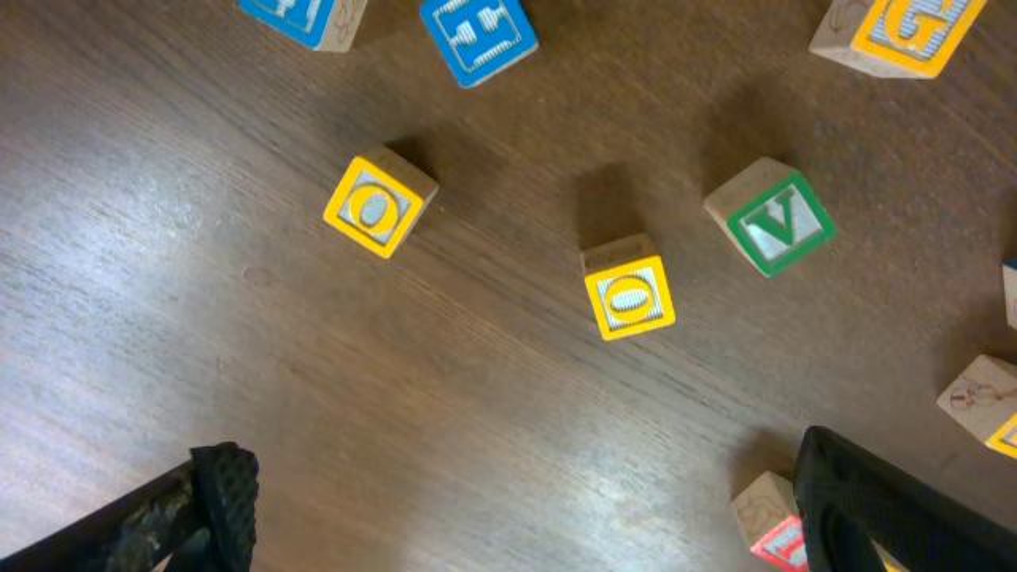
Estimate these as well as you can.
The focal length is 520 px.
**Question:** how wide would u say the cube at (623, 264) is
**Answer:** 3.0 centimetres

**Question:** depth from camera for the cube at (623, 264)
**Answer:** 20.0 centimetres

